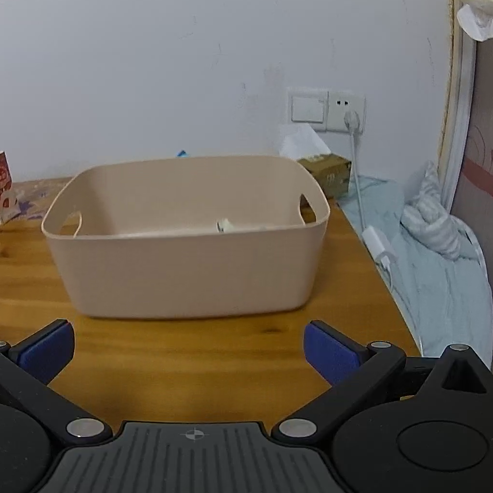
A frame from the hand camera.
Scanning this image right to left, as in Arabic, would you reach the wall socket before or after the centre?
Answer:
before
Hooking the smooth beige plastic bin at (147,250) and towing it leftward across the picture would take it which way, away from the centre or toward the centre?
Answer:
away from the centre
